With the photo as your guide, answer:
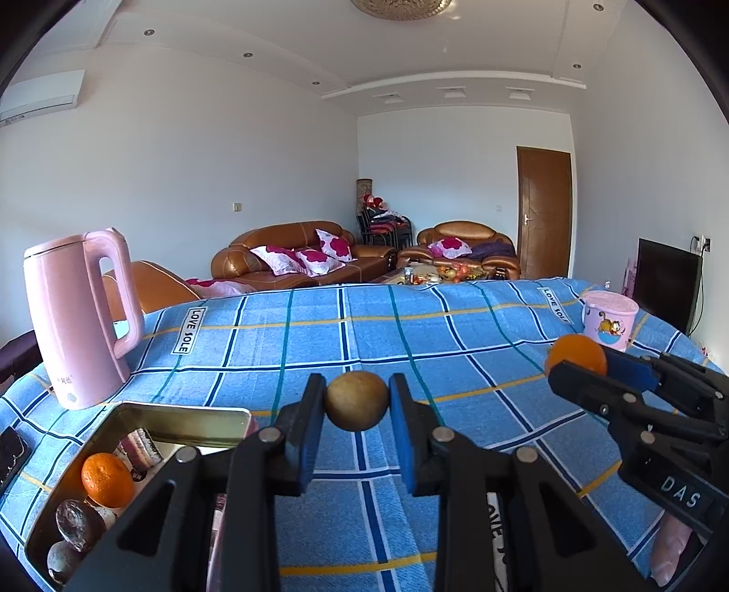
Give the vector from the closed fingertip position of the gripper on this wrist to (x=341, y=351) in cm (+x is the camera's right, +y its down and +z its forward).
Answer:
(-1.8, 1.5, 21.4)

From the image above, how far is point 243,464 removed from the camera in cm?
6.4

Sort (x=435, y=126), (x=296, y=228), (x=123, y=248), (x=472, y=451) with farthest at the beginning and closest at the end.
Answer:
(x=435, y=126) > (x=296, y=228) > (x=123, y=248) > (x=472, y=451)

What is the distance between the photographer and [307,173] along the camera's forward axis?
3.26 m

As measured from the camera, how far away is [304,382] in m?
0.30

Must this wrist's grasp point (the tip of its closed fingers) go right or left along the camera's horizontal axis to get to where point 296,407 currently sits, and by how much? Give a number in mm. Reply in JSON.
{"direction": "left", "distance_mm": 22}

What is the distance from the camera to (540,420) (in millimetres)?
210

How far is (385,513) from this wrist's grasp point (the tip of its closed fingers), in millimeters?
103

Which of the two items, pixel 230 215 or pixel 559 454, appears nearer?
pixel 559 454

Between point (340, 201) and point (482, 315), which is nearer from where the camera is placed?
point (482, 315)

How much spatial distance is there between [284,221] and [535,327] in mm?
3112

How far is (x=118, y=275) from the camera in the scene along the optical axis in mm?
249

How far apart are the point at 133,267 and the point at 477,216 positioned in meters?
4.12

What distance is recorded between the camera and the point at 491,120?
10.234 feet

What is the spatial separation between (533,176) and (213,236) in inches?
166.65

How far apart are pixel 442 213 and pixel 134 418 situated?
4.34 meters

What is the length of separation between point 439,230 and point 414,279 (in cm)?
215.2

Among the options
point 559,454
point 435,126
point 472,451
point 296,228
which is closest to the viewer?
point 472,451

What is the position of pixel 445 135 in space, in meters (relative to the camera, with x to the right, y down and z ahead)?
(1.364, -2.709, 3.513)

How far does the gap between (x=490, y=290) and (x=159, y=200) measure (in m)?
2.42

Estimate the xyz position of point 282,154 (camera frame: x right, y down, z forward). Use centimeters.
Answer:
(-87.5, -185.7, 284.3)

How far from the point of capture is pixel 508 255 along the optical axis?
3.11 m

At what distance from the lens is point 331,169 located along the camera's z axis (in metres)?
3.68

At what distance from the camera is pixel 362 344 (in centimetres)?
35.3

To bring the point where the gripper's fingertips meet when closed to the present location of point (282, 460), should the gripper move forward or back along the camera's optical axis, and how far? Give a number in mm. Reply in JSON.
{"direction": "back", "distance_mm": 58}

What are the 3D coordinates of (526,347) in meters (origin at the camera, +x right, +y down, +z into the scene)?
(0.239, 0.051, 0.337)

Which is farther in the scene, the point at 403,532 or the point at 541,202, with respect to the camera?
the point at 541,202
